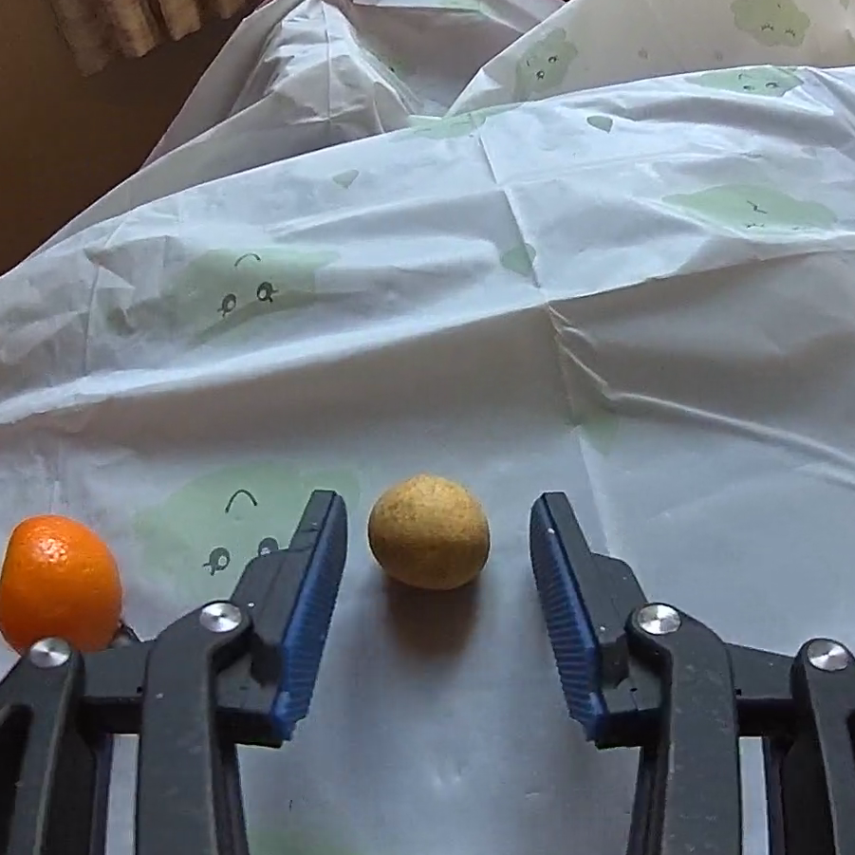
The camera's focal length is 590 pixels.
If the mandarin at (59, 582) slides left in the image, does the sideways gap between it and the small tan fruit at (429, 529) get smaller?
no
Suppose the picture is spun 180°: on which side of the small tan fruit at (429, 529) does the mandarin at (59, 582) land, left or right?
right
